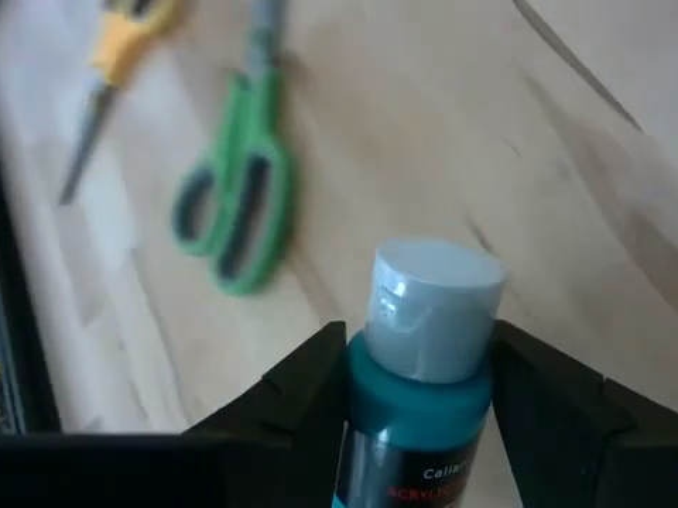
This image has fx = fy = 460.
> Shift the hand to face the green scissors located at (239,182): how much over and up or down?
I'd say 2.9 inches to the left and 0.7 inches up.
> Can you tell me the distance from the gripper's fingers to the teal paint bottle located at (418,366)?
0.9 inches away.
> How far ahead, along the approach direction, is the green scissors located at (239,182) from the gripper fingers?
Roughly 4.2 inches ahead of the tips.
